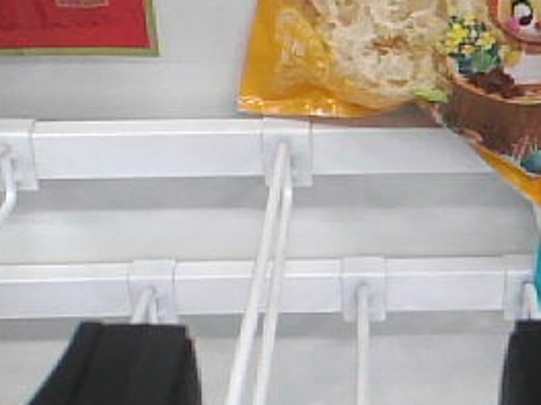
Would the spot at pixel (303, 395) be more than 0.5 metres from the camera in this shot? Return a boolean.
True
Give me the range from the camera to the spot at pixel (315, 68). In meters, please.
0.490 metres.
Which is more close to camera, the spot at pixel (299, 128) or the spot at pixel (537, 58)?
The spot at pixel (537, 58).
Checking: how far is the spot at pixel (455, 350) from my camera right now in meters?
0.644 metres.
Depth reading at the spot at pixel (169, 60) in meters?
0.546 metres.
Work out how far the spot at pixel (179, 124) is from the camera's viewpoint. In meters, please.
0.550 metres.
